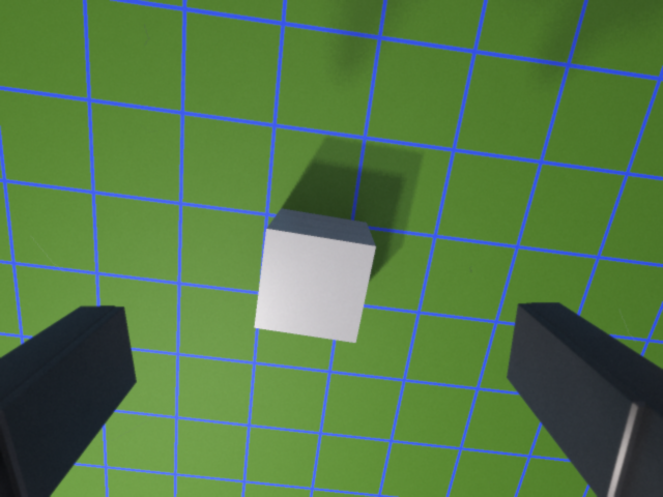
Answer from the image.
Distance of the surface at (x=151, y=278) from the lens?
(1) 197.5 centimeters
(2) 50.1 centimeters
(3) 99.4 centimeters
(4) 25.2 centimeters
4
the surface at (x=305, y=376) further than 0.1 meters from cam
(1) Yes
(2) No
1
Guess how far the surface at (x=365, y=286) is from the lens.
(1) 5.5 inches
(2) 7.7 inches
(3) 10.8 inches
2
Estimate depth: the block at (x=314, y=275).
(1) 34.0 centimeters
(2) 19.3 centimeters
2
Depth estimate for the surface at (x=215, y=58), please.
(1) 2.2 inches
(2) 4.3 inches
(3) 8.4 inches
3
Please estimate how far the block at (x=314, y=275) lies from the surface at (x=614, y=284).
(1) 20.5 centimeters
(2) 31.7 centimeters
1
